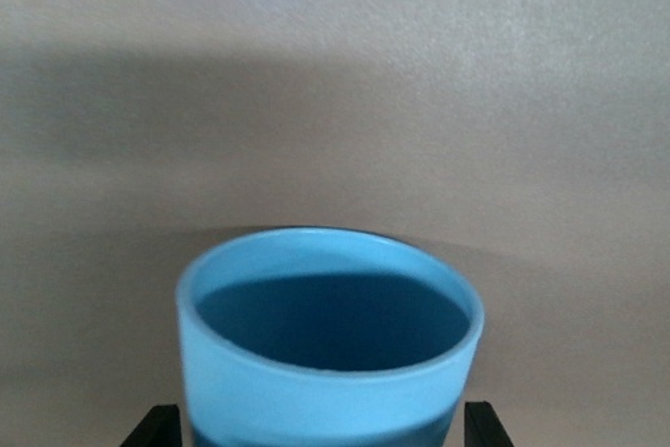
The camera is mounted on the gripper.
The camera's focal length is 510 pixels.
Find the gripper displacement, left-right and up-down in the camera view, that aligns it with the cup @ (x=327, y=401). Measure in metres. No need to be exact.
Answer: 0.00 to the right, then 0.03 up
